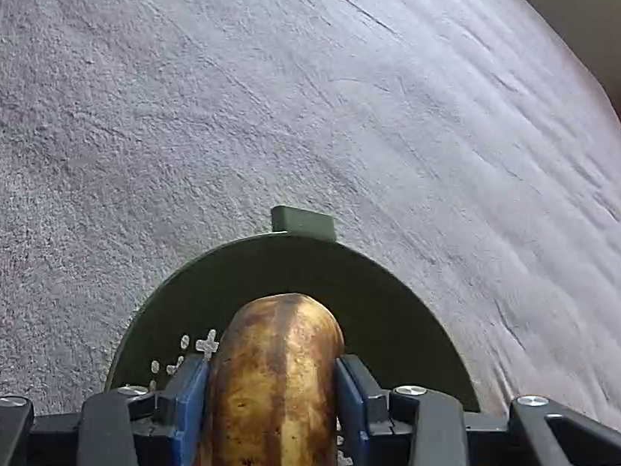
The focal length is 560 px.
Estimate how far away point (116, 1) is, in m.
0.38
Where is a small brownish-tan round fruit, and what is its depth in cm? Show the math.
Location: (271, 398)
Endpoints: (208, 405), (334, 409)
Apparent size = √((334 - 208)² + (409 - 405)²) = 126 px
Real size ≈ 3.0 cm
Depth = focal length · real size / apparent size = 560 · 3.0 / 126 = 13.3 cm
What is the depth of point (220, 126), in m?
0.38
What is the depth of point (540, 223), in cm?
62.9
